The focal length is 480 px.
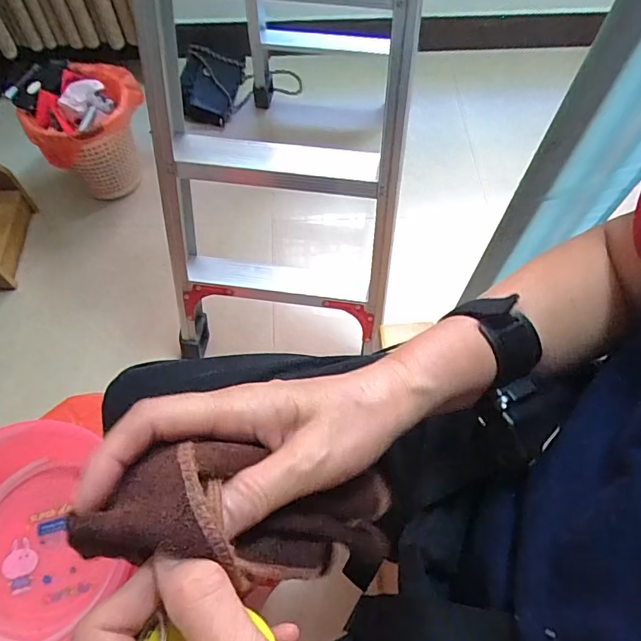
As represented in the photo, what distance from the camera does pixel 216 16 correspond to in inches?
47.37

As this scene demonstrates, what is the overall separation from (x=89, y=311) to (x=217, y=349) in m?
0.31

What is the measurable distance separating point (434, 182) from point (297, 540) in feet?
4.12

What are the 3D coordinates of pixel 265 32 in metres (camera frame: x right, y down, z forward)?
(-0.124, -0.647, 1.107)

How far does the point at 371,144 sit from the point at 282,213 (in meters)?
0.35

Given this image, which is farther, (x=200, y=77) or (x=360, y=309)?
(x=200, y=77)

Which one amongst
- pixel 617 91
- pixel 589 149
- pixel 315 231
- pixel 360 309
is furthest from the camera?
pixel 315 231

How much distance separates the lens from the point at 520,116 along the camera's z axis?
130.7 cm

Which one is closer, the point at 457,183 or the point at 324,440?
the point at 324,440

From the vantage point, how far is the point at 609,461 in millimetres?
256

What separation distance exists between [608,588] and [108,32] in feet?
4.61

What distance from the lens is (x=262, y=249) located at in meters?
1.27

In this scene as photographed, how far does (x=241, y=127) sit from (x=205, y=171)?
661 millimetres

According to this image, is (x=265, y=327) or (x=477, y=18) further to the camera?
(x=477, y=18)

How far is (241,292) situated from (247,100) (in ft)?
2.18

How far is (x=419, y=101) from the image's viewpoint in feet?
4.09

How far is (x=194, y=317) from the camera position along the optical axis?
0.96 meters

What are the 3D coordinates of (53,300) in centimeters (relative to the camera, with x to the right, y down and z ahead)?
(-60.9, -4.5, 109.5)

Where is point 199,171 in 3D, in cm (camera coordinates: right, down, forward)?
(-18.0, -22.0, 72.2)

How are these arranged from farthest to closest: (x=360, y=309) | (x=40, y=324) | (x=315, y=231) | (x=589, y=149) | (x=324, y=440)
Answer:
(x=315, y=231), (x=40, y=324), (x=360, y=309), (x=589, y=149), (x=324, y=440)

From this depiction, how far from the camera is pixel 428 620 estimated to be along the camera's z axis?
0.950 feet

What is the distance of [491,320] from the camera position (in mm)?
289

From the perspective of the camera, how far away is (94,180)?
44.27 inches
